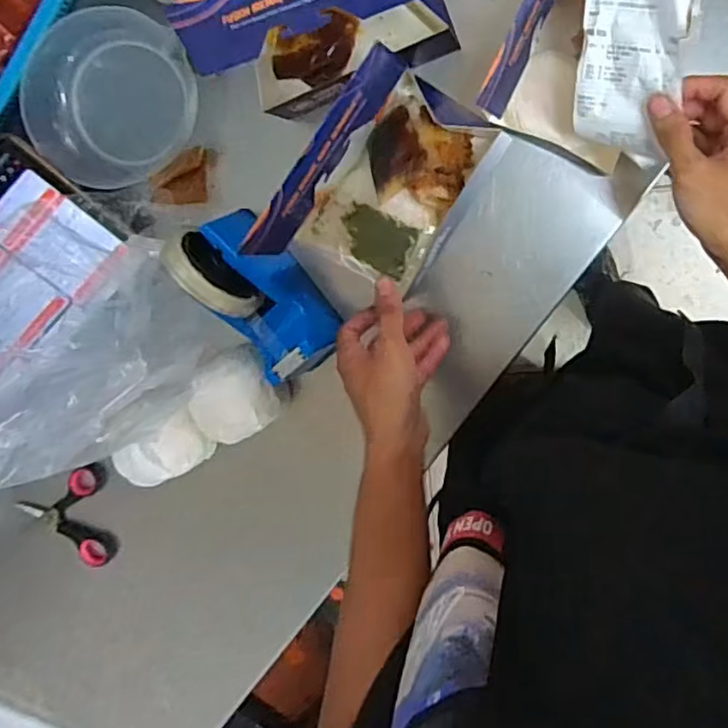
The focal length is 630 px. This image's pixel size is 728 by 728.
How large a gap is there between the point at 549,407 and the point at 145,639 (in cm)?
53.8

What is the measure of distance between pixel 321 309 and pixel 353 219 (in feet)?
0.33

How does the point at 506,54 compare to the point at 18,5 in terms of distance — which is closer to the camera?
the point at 506,54

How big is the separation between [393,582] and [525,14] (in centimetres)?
39.3

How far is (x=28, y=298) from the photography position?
25.82 inches

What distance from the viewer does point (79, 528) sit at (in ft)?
2.52

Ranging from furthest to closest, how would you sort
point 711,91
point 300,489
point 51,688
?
point 300,489 → point 51,688 → point 711,91

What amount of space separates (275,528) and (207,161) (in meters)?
0.48

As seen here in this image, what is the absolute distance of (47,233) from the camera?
61.2 cm

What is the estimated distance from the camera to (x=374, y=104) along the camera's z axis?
0.43m

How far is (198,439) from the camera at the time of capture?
0.67 m

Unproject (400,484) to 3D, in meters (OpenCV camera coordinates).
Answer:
(0.031, 0.083, 0.485)

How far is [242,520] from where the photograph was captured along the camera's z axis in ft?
2.86

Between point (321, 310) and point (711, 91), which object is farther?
point (321, 310)

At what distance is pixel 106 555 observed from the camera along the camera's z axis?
753 mm

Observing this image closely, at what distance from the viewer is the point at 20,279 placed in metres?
0.65

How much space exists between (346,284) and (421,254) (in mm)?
116

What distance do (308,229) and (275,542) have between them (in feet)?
1.58

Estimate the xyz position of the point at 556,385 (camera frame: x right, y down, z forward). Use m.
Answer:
(0.172, 0.018, 0.553)

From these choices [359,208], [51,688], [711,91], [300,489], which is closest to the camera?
[711,91]

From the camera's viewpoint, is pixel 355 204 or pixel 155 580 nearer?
pixel 355 204

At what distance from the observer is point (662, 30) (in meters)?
0.36

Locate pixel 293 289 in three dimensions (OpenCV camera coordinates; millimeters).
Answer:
(-60, -71, 595)
